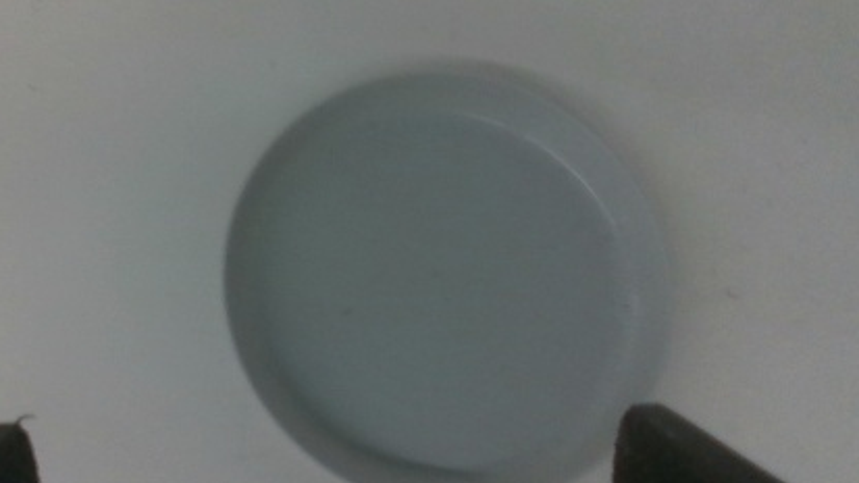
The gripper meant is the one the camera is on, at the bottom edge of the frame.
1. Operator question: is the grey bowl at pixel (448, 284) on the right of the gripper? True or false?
true
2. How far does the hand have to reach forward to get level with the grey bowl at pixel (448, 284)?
258 millimeters
